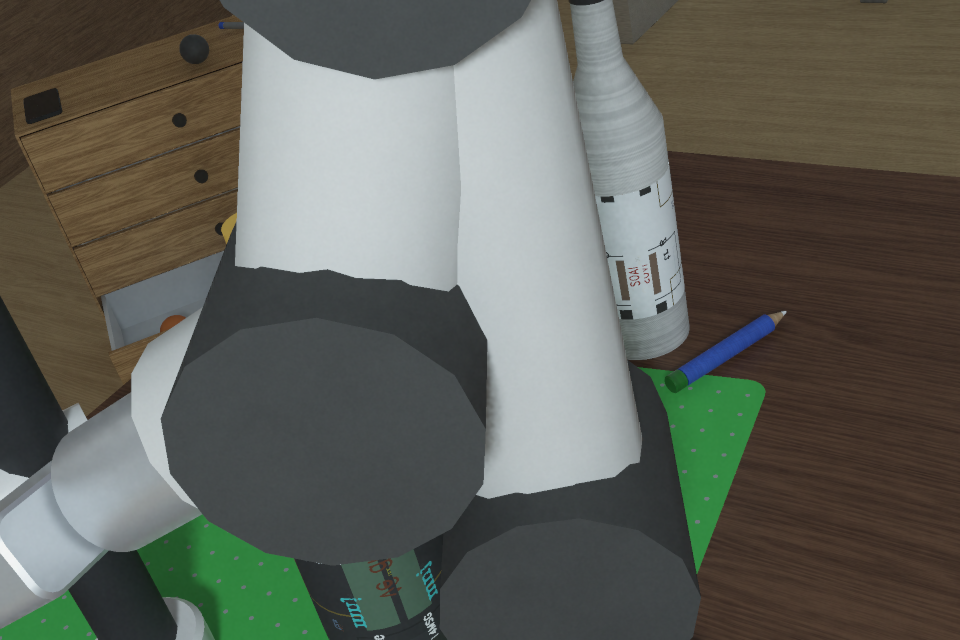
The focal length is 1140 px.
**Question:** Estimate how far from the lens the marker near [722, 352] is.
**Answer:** It's roughly 871 millimeters from the lens.

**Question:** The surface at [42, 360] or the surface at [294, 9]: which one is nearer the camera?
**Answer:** The surface at [294, 9] is closer to the camera.

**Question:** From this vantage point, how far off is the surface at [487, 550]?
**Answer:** The surface at [487, 550] sits about 439 millimeters away.

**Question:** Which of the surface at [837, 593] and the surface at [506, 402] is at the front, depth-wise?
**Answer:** It's the surface at [506, 402].

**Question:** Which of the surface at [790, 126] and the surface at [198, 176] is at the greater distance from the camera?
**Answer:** The surface at [790, 126].

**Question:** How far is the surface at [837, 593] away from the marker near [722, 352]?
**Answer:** ~234 millimeters

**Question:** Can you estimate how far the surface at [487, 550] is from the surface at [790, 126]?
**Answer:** That's roughly 2568 millimeters.

